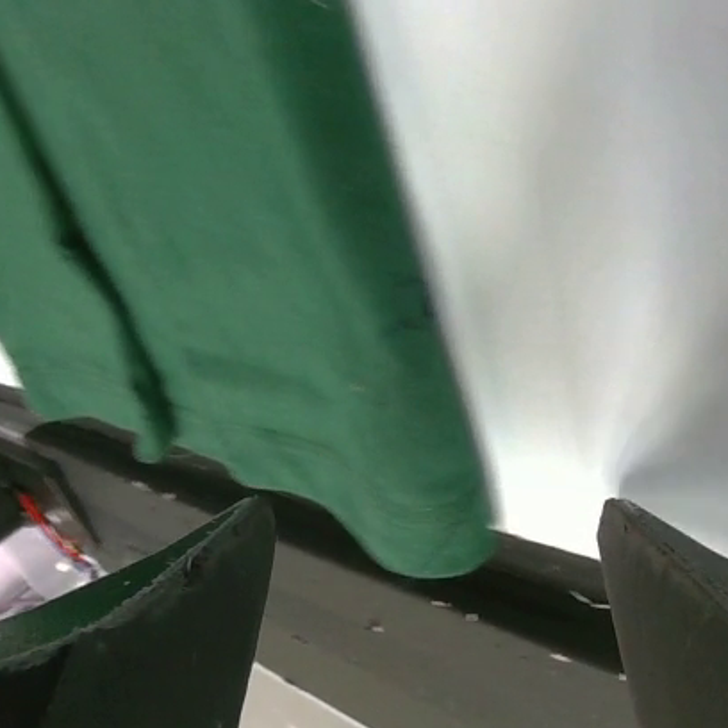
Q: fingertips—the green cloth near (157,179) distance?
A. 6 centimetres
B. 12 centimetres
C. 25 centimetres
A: B.
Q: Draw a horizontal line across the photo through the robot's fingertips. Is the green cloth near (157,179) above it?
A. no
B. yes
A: B.
